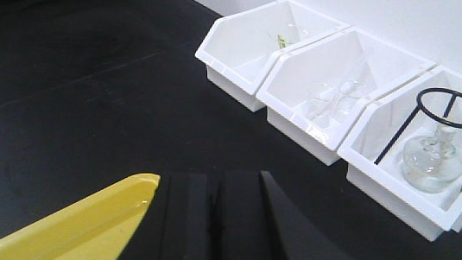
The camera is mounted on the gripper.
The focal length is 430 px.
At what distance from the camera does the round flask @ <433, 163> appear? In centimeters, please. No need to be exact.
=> Around 58 centimeters.
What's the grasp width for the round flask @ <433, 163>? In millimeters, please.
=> Somewhere near 77 millimeters.
